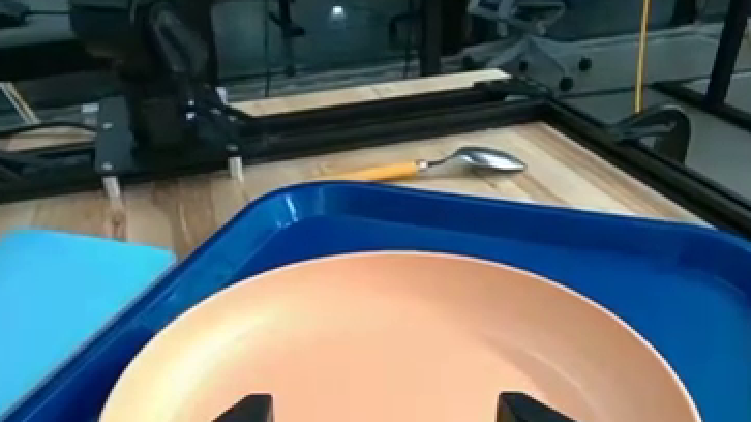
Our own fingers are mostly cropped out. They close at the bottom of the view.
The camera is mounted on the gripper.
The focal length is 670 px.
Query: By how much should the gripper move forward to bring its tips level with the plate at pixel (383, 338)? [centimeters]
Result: 24.7
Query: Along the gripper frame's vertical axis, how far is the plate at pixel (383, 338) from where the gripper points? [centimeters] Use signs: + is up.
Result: -9.2
